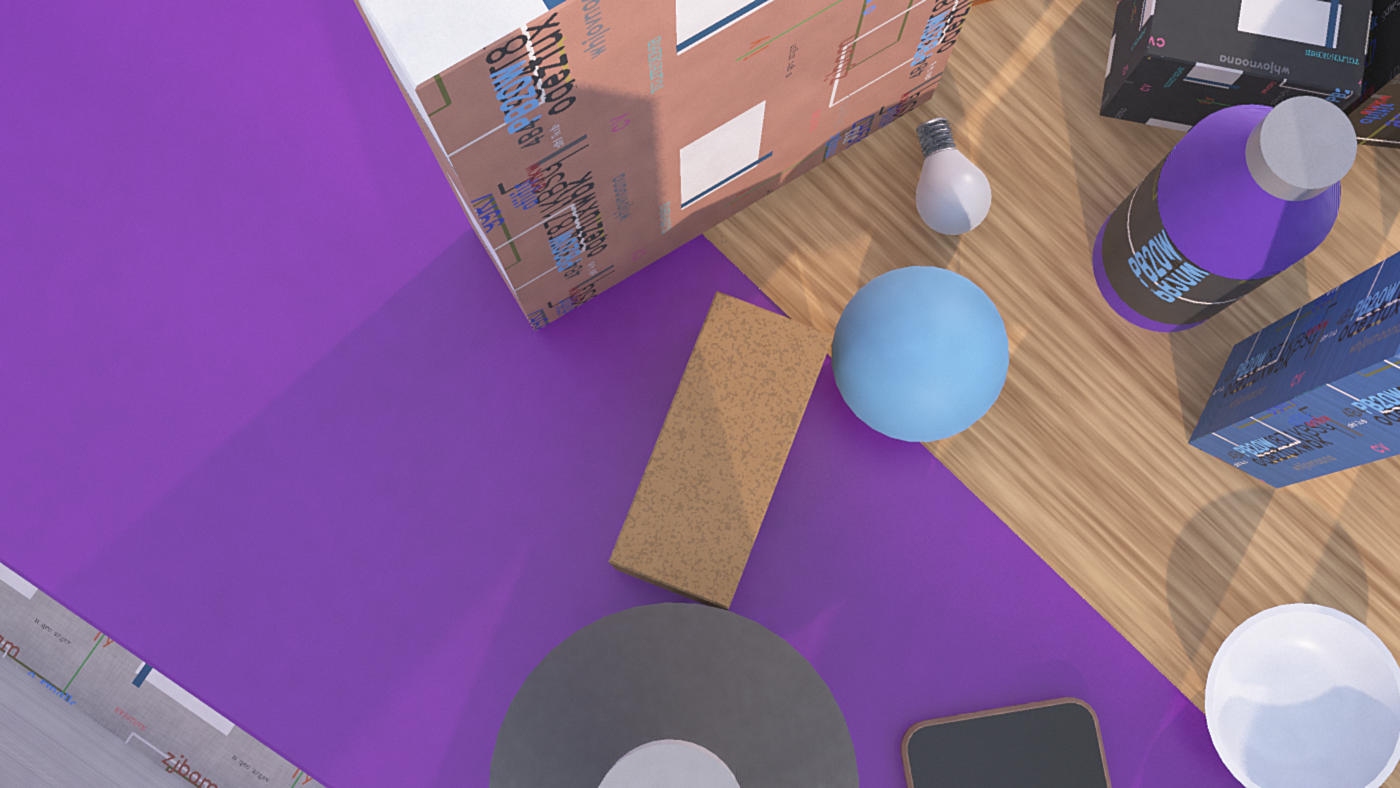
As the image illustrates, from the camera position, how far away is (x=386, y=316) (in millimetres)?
623

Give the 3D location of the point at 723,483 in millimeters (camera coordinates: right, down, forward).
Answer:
(8, 32, 557)

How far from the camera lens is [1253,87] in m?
0.581

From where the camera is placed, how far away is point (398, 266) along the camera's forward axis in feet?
2.054

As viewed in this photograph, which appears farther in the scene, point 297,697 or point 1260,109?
point 297,697

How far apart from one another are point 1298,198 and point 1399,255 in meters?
0.035

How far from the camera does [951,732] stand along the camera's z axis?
1.930 feet

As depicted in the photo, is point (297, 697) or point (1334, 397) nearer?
point (1334, 397)

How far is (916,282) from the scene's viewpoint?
56.5cm

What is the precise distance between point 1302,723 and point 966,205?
23.7 cm

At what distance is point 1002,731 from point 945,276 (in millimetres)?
175

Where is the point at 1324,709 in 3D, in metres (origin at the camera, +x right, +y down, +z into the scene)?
(0.240, 0.121, 0.594)

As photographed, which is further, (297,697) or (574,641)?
(297,697)

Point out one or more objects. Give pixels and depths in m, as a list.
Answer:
- box (720, 451): 0.559 m
- bulb (949, 183): 0.601 m

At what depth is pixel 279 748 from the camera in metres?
0.594

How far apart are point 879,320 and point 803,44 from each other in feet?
0.392

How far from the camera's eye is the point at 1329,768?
58.6cm

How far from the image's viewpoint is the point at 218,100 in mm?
637
